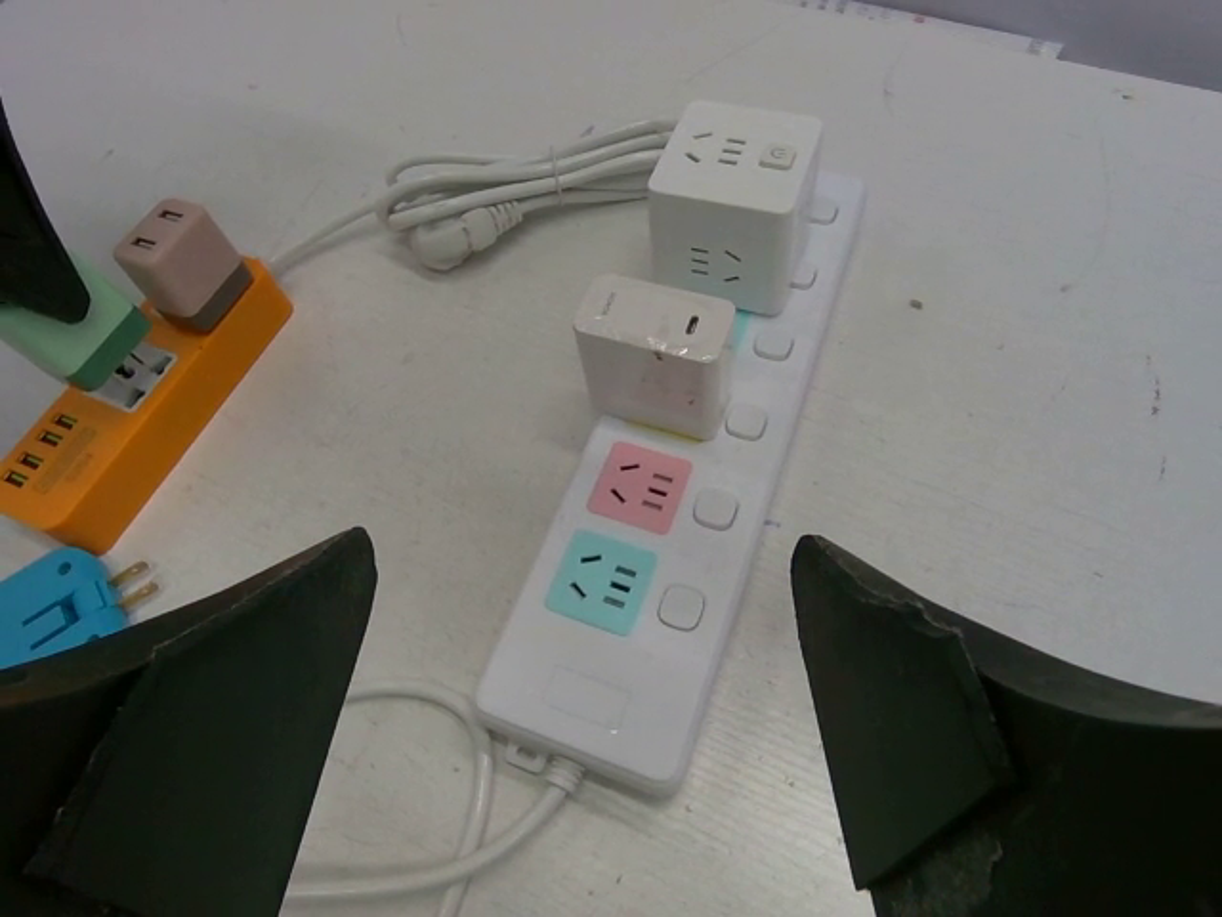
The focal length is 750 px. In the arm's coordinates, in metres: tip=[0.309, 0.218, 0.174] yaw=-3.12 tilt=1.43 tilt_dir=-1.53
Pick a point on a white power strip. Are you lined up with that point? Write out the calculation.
White power strip: at (604, 660)
Going straight down, the gripper lands at: (625, 707)
Error right in the image ~ -0.008 m
Error up in the image ~ 0.016 m
Image right, in the arm's axes = (cos(yaw), sin(yaw)) = (cos(-3.12), sin(-3.12)) = (-1.000, -0.022)
Image up, in the arm's axes = (-sin(yaw), cos(yaw)) = (0.022, -1.000)
Move = error right * image right + error up * image up = -0.008 * (-1.000, -0.022) + 0.016 * (0.022, -1.000) = (0.008, -0.016) m
Goal = tip + move = (0.309, 0.218) + (0.008, -0.016) = (0.317, 0.202) m
Distance to move = sqrt(0.008**2 + (-0.016)**2) = 0.018 m
Lined up (within 0.02 m)? 0.018 < 0.02, so yes
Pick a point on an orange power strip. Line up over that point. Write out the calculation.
Orange power strip: at (90, 463)
Going straight down, the gripper lands at: (625, 707)
Error right in the image ~ -0.233 m
Error up in the image ~ 0.104 m
Image right, in the arm's axes = (cos(yaw), sin(yaw)) = (cos(-3.12), sin(-3.12)) = (-1.000, -0.022)
Image up, in the arm's axes = (-sin(yaw), cos(yaw)) = (0.022, -1.000)
Move = error right * image right + error up * image up = -0.233 * (-1.000, -0.022) + 0.104 * (0.022, -1.000) = (0.235, -0.099) m
Goal = tip + move = (0.309, 0.218) + (0.235, -0.099) = (0.544, 0.119) m
Distance to move = sqrt(0.235**2 + (-0.099)**2) = 0.255 m
Lined up before the move (within 0.02 m)? 0.255 >= 0.02, so no
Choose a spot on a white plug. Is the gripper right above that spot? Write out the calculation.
White plug: at (652, 342)
Going straight down, the gripper lands at: (625, 707)
Error right in the image ~ 0.013 m
Error up in the image ~ 0.110 m
Image right, in the arm's axes = (cos(yaw), sin(yaw)) = (cos(-3.12), sin(-3.12)) = (-1.000, -0.022)
Image up, in the arm's axes = (-sin(yaw), cos(yaw)) = (0.022, -1.000)
Move = error right * image right + error up * image up = 0.013 * (-1.000, -0.022) + 0.110 * (0.022, -1.000) = (-0.011, -0.110) m
Goal = tip + move = (0.309, 0.218) + (-0.011, -0.110) = (0.298, 0.108) m
Distance to move = sqrt((-0.011)**2 + (-0.110)**2) = 0.111 m
Lined up (within 0.02 m)? 0.111 >= 0.02, so no
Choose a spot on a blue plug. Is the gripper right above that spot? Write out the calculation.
Blue plug: at (62, 602)
Going straight down, the gripper lands at: (625, 707)
Error right in the image ~ -0.237 m
Error up in the image ~ 0.047 m
Image right, in the arm's axes = (cos(yaw), sin(yaw)) = (cos(-3.12), sin(-3.12)) = (-1.000, -0.022)
Image up, in the arm's axes = (-sin(yaw), cos(yaw)) = (0.022, -1.000)
Move = error right * image right + error up * image up = -0.237 * (-1.000, -0.022) + 0.047 * (0.022, -1.000) = (0.238, -0.042) m
Goal = tip + move = (0.309, 0.218) + (0.238, -0.042) = (0.547, 0.176) m
Distance to move = sqrt(0.238**2 + (-0.042)**2) = 0.242 m
Lined up (within 0.02 m)? 0.242 >= 0.02, so no
